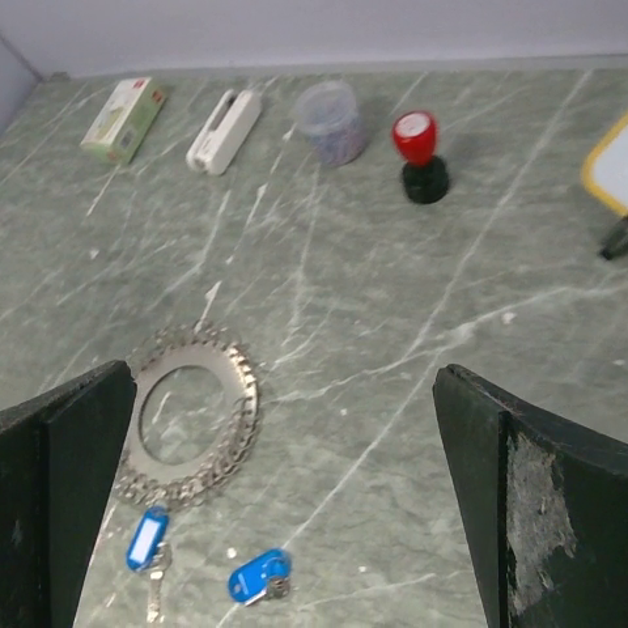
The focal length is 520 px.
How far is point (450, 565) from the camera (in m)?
0.322
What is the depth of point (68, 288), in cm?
56.7
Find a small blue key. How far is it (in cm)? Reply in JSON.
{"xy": [152, 529], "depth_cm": 39.9}
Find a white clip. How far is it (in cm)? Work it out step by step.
Location: (224, 131)
Endpoints: (207, 121), (242, 141)
Size in the image = sqrt((242 - 207)^2 + (141 - 121)^2) = 40 px
True size ≈ 4.5 cm
Depth = focal length * true size / size in the image = 520 * 4.5 / 40 = 58.5 cm
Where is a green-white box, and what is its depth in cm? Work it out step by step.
Location: (114, 138)
Endpoints: (101, 159), (149, 79)
Size in the image = sqrt((149 - 101)^2 + (159 - 79)^2) = 93 px
True size ≈ 11.6 cm
Depth = focal length * true size / size in the image = 520 * 11.6 / 93 = 64.9 cm
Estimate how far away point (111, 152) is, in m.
0.610
